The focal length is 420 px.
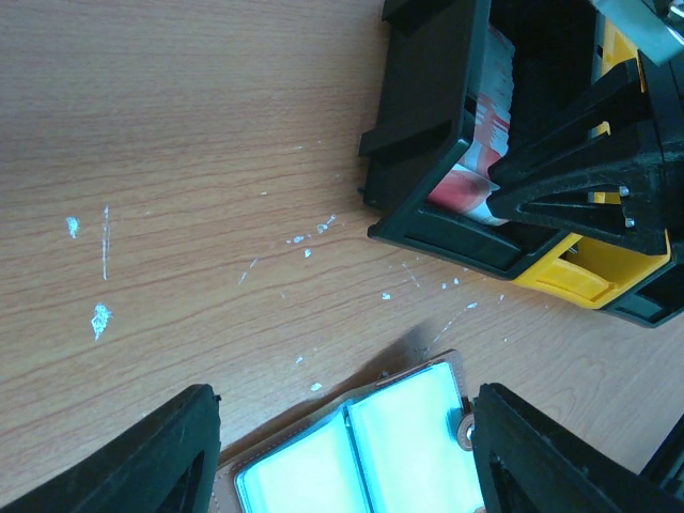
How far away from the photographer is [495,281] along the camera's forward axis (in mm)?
315

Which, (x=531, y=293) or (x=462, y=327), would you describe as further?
(x=531, y=293)

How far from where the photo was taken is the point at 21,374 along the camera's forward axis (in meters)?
0.151

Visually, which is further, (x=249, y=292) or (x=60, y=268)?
(x=249, y=292)

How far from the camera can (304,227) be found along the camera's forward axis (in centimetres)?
22.2

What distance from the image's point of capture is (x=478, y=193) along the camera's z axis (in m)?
0.252

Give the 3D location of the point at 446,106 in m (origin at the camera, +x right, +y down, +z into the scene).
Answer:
(0.048, -0.068, 0.187)

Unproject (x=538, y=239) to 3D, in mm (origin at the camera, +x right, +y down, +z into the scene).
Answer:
(122, -11, 255)

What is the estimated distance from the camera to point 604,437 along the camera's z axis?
40.3cm

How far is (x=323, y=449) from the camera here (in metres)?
0.208

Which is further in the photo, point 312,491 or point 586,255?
point 586,255

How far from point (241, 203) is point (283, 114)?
5.4 cm

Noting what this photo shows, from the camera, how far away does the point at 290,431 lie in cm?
20.7

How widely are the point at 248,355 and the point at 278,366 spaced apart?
17 mm

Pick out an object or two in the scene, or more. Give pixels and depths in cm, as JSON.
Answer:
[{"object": "yellow bin", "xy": [578, 279], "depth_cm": 30.2}]

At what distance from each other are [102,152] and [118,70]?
3.6 cm

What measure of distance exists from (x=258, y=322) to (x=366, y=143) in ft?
0.380

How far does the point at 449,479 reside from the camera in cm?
24.4
